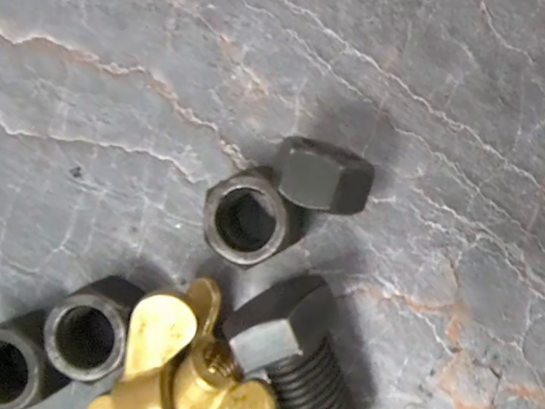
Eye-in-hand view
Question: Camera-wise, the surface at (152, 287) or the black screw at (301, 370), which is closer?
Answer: black screw at (301, 370)

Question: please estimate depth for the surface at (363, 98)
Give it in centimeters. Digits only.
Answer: 14

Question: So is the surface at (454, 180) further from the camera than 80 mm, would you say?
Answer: yes

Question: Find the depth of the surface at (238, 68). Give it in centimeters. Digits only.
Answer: 15

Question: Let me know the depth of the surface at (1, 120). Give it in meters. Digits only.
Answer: 0.17

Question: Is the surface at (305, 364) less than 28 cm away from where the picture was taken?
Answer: yes

